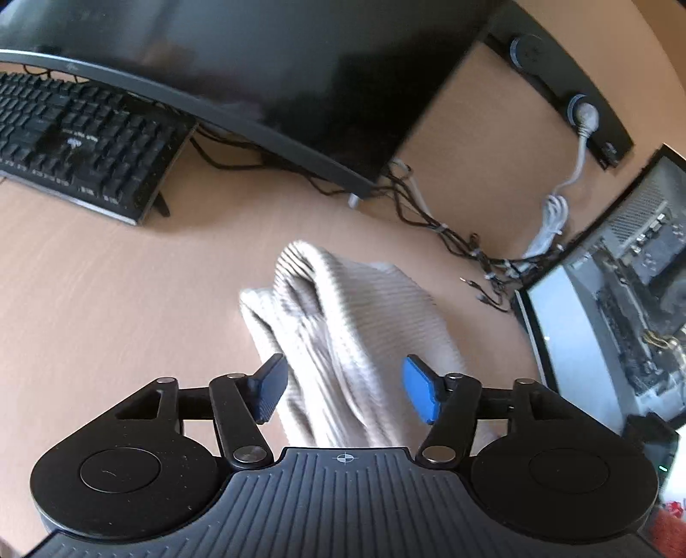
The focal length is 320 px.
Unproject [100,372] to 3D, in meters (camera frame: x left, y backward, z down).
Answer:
(0.159, -0.167, 0.056)

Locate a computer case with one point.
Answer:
(622, 292)

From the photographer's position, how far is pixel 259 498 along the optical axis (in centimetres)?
4.9

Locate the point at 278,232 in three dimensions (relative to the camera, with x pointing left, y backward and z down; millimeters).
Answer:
(65, -333, -58)

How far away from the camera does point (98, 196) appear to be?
0.707 feet

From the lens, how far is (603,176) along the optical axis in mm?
399

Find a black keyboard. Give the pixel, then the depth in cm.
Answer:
[82,137], 21.2 cm

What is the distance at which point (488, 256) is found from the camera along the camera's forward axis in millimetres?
541

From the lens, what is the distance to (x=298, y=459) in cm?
6.0

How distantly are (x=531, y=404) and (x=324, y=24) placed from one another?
0.886 ft

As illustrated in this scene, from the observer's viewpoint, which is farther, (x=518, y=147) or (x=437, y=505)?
(x=518, y=147)

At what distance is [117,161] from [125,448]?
27.3 cm

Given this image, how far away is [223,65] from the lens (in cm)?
21.2

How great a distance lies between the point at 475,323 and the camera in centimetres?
41.9

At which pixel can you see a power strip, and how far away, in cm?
(570, 86), 30.4 cm

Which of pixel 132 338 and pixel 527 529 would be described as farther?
pixel 132 338

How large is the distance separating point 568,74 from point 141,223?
0.553 m

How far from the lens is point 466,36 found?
0.182m

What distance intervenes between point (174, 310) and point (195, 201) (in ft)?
0.429

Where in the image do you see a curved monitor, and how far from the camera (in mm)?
(257, 73), 218 mm

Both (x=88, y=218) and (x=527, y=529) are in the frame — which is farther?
(x=88, y=218)
